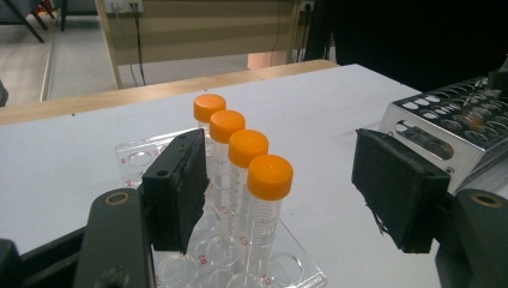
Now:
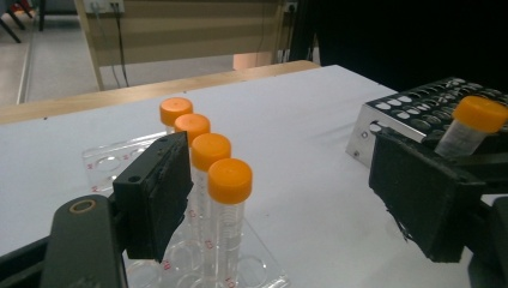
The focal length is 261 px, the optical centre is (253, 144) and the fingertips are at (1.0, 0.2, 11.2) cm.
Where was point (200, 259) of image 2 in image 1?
[235, 255]
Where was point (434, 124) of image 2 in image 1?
[465, 124]
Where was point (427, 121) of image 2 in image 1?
[457, 122]
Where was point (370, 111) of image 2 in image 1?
[397, 110]
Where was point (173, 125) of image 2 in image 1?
[208, 121]
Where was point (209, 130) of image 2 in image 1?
[244, 126]
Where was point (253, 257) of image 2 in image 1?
[288, 254]
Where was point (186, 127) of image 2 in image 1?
[221, 124]
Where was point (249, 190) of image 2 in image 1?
[289, 187]
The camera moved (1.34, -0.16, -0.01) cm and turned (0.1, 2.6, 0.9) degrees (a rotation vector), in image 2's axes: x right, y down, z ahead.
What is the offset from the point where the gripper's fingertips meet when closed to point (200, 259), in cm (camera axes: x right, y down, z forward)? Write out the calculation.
Same point in image 1: (235, 255)
Lens distortion: small
With the camera's turn undone = (235, 255) rotated by (-0.1, -2.6, -0.9) degrees = (225, 256)
Disparity in x = 225 - 200 = 25 px
Pixels from centre = 225 - 253 = -28 px
Depth = (focal length * move right - pixels from centre * move ahead) / disparity = (261 * 1.34 - (-28) * (-0.01)) / 25 = (349.74 - 0.28) / 25 = 349.46 / 25 = 14.0 cm
Right of the camera = (x - centre x) * depth / focal length = (200 - 253) * 14.0 / 261 = -2.8 cm
Down from the camera = (y - centre y) * depth / focal length = (259 - 144) * 14.0 / 261 = 6.2 cm
From the fingertips = (right, down, depth) - fingertips = (-2.8, 6.2, 14.0) - (1.0, 0.2, 11.2) = (-3.8, 6.0, 2.8) cm
Between the fingers? no
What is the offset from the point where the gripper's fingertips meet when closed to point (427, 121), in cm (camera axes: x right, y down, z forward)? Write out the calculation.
Same point in image 1: (457, 122)
Lens distortion: small, but the parallax is too slight for a reliable depth
Estimated depth ~ 28.5 cm
Right of the camera = (x - centre x) * depth / focal length = (427 - 253) * 28.5 / 261 = 19.0 cm
Down from the camera = (y - centre y) * depth / focal length = (121 - 144) * 28.5 / 261 = -2.5 cm
From the fingertips = (right, down, depth) - fingertips = (19.0, -2.5, 28.5) - (1.0, 0.2, 11.2) = (18.0, -2.7, 17.3) cm
Between the fingers? no
